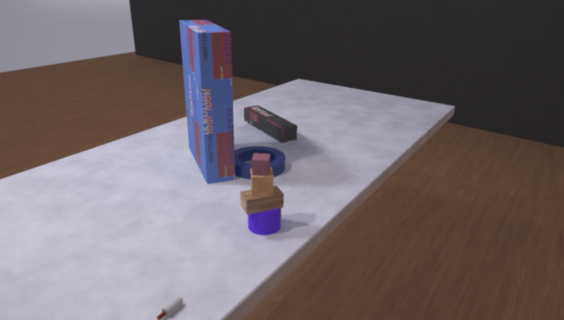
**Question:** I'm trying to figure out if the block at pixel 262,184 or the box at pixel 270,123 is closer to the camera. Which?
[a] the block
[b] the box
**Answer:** [a]

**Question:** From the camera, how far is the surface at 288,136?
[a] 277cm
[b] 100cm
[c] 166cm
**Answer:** [b]

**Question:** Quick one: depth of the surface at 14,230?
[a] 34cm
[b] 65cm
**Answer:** [b]

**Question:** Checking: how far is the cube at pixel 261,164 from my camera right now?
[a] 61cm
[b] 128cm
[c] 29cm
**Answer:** [a]

